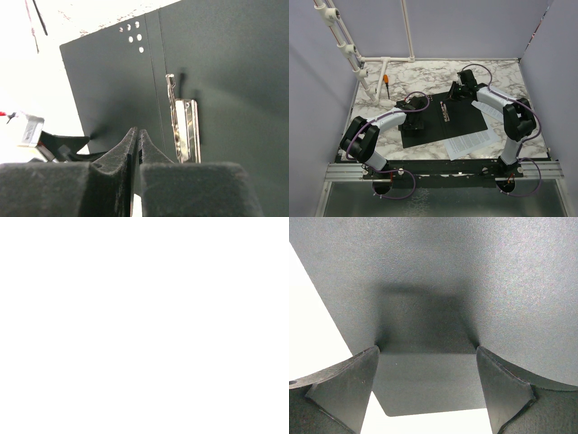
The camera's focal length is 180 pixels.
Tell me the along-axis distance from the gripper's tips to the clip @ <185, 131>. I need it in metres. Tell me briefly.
Roughly 0.036 metres ahead of the tips.
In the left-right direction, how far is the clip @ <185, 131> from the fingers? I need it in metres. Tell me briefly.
Should be 0.053 metres right.
